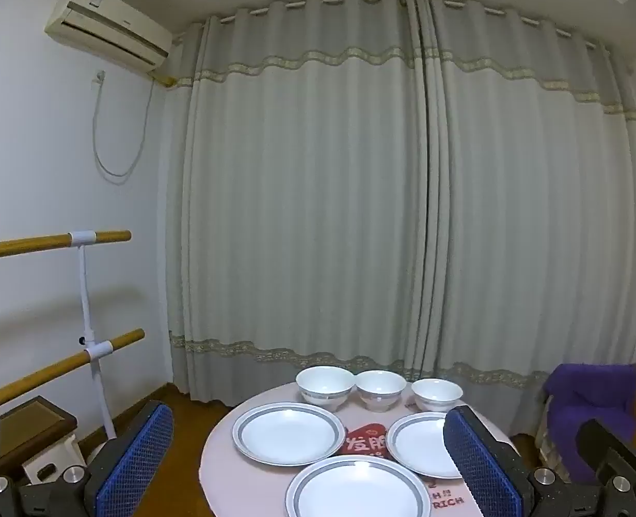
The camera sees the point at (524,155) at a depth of 123 cm.
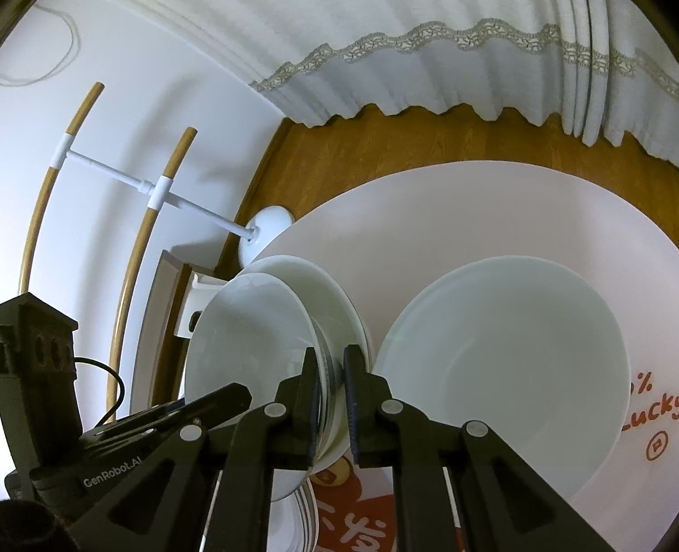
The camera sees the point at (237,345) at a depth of 17 cm.
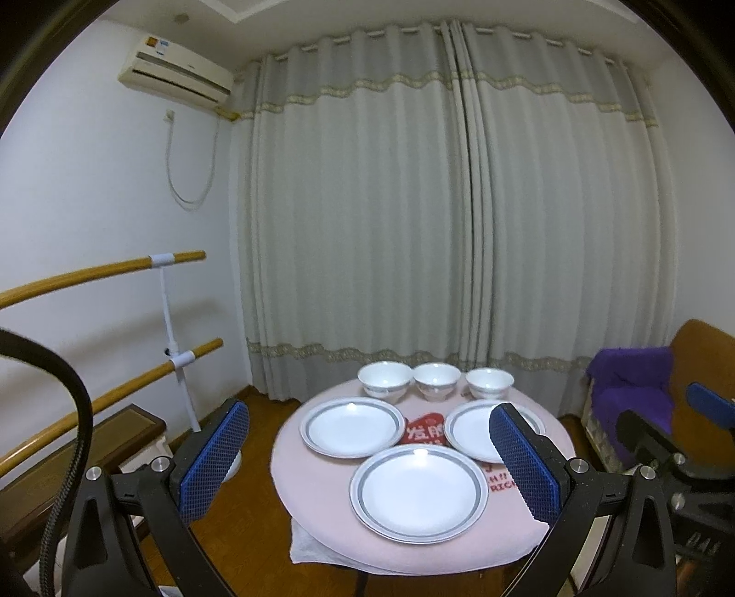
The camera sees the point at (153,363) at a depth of 118 cm.
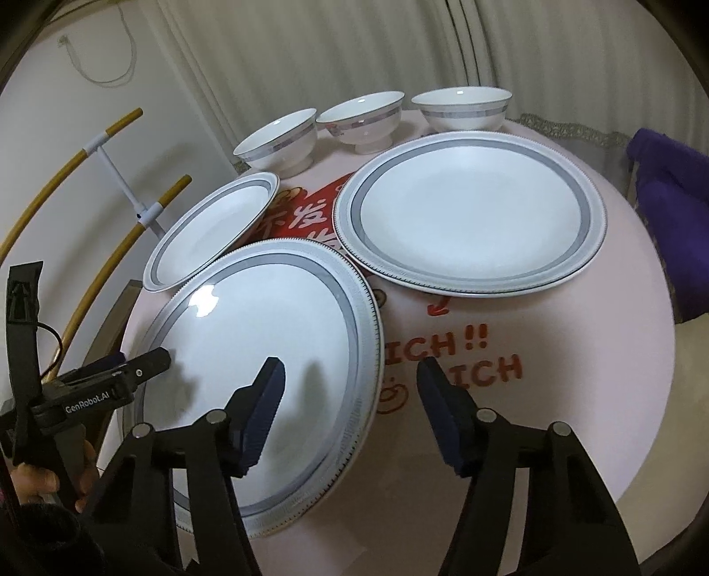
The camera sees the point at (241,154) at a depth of 29 cm.
